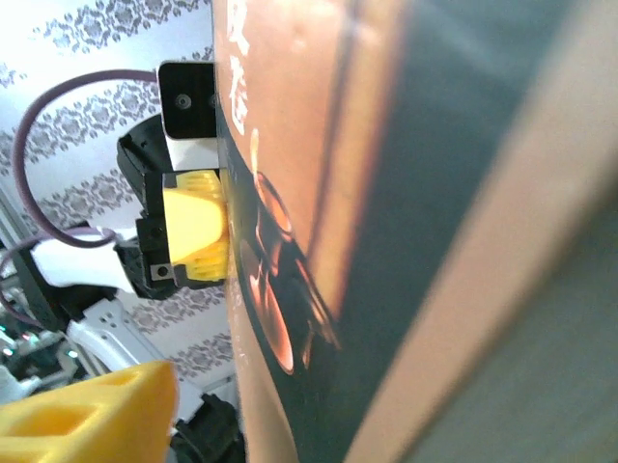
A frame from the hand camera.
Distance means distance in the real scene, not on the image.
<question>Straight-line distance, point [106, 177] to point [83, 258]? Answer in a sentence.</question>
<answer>The distance from point [106, 177] to point [83, 258] is 0.36 meters.</answer>
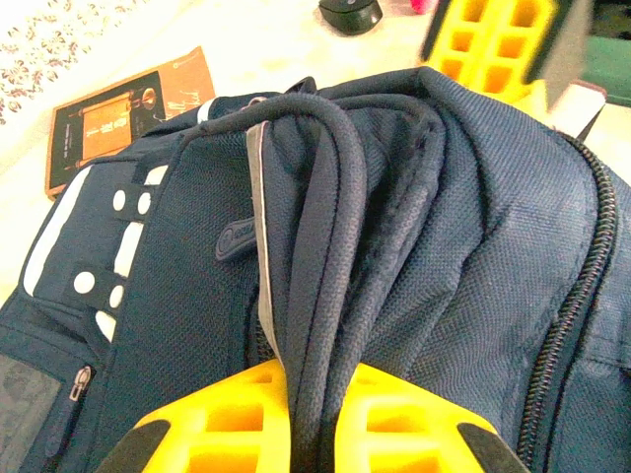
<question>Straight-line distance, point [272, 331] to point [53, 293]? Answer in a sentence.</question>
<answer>The distance from point [272, 331] to point [53, 293] is 0.20 meters.</answer>
